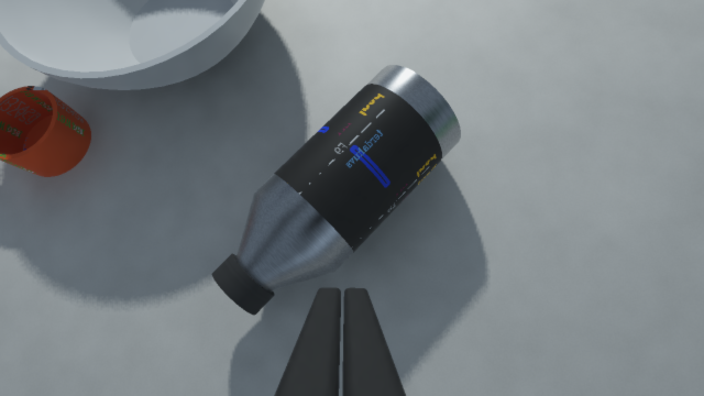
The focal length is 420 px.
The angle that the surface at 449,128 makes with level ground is 59°.
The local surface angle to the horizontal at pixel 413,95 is 7°.
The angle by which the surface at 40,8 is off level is 59°.
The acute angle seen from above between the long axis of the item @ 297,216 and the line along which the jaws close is 47°.
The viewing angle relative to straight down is 20°.
